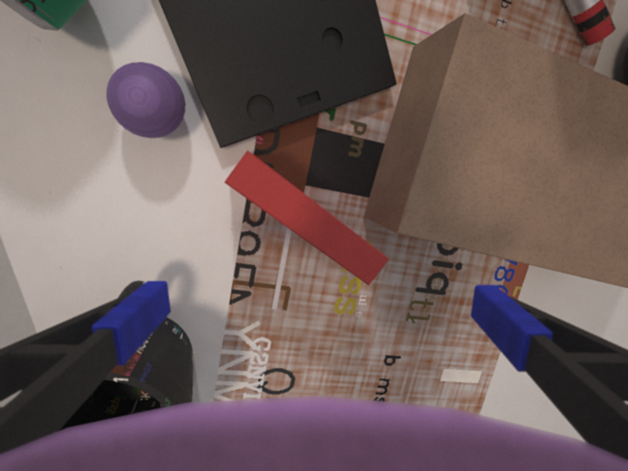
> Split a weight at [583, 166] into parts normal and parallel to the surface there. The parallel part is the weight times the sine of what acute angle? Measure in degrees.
0
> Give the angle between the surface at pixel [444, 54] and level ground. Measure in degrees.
90
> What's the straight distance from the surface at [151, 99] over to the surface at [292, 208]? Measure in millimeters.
92
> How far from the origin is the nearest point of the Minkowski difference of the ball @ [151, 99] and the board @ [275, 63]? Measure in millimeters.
9
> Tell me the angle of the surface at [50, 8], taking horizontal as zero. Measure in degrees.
85
